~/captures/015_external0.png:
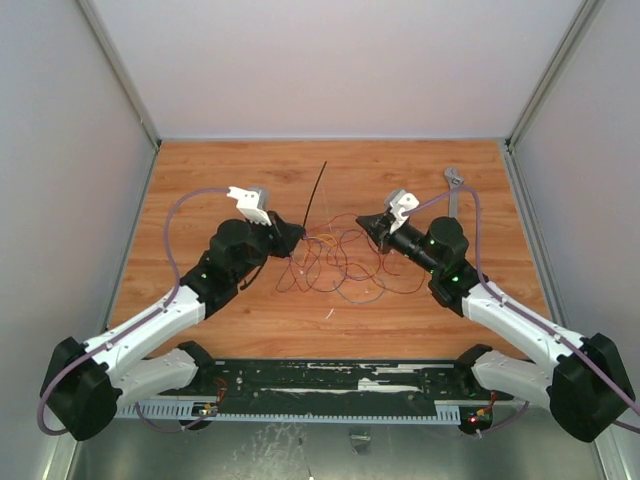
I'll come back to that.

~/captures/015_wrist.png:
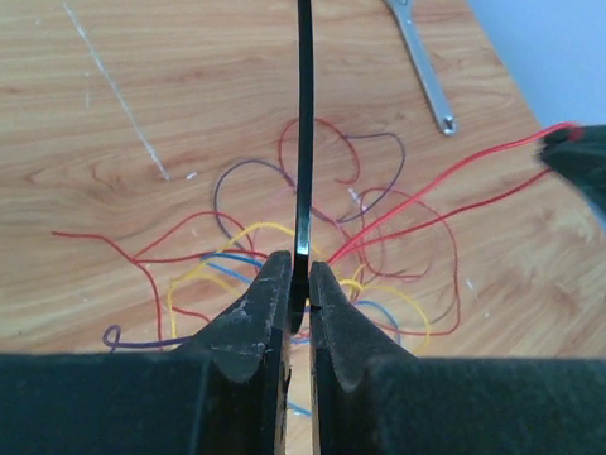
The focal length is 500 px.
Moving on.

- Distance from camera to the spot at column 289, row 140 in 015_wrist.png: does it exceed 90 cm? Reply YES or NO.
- NO
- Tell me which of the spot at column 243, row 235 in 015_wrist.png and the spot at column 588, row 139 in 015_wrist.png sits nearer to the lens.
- the spot at column 588, row 139 in 015_wrist.png
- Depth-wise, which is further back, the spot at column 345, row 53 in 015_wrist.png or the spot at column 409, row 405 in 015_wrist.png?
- the spot at column 345, row 53 in 015_wrist.png
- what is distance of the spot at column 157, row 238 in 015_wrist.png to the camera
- 34.8 cm
